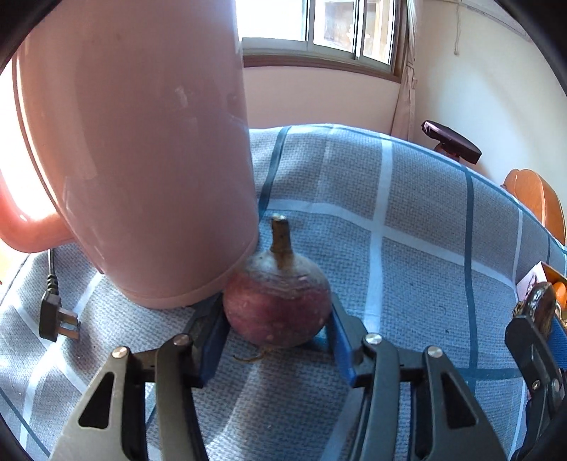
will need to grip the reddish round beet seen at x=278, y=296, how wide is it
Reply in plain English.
The width across the reddish round beet seen at x=278, y=296 works out to 44mm.
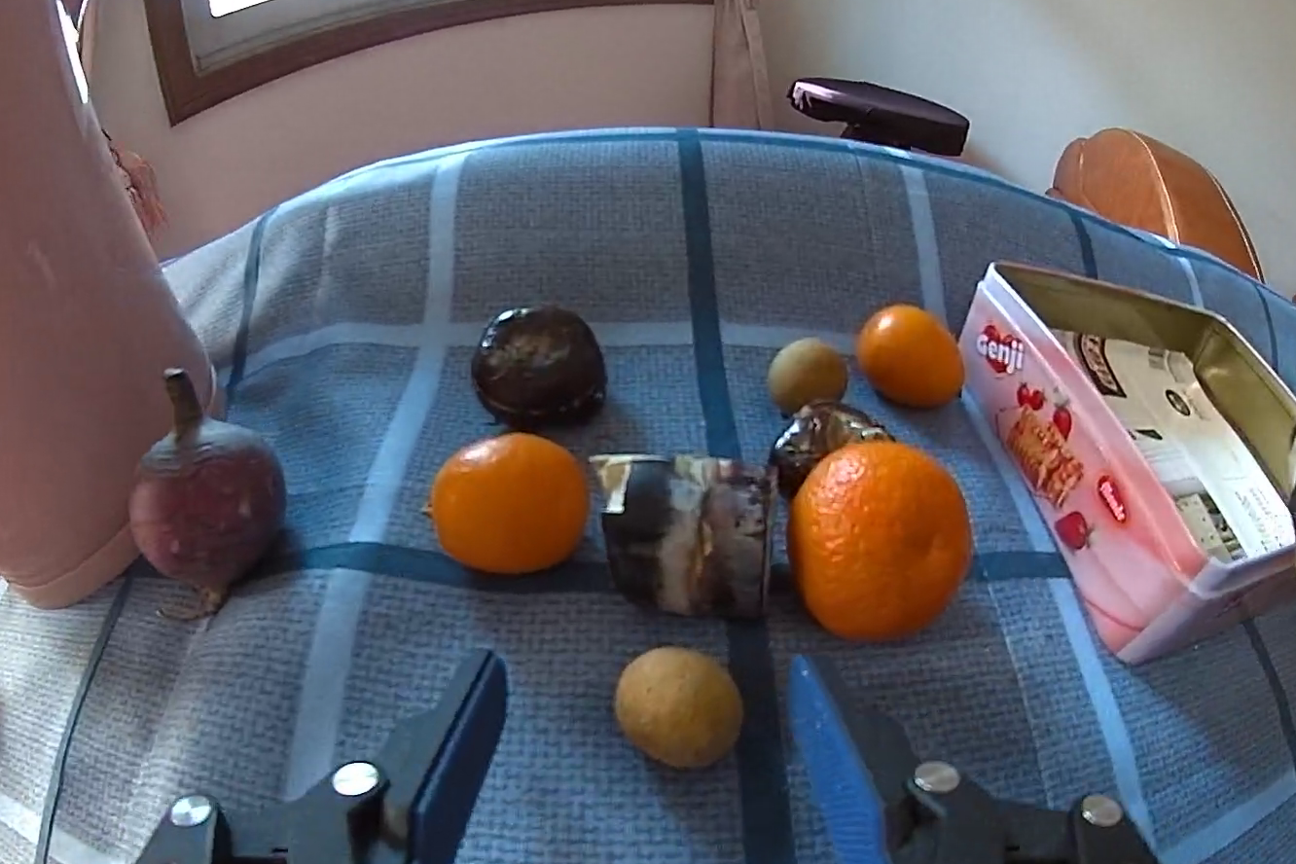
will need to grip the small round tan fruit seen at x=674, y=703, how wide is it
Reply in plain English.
The width across the small round tan fruit seen at x=674, y=703 works out to 27mm.
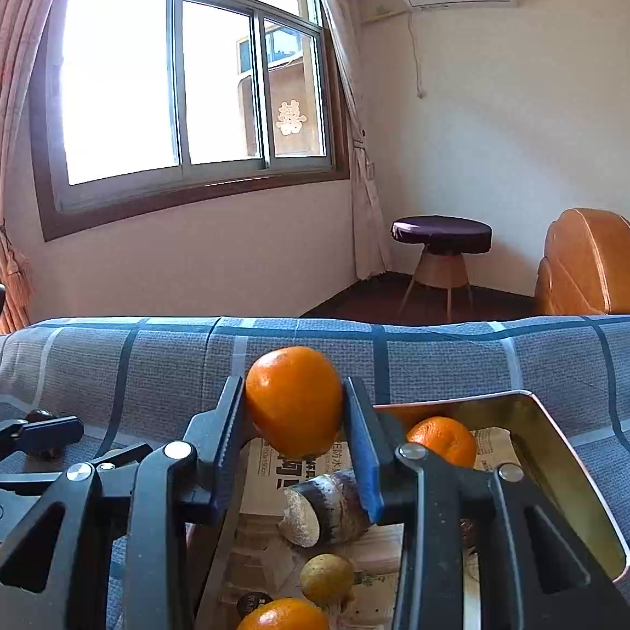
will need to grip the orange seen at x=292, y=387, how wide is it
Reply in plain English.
The width across the orange seen at x=292, y=387 works out to 31mm.
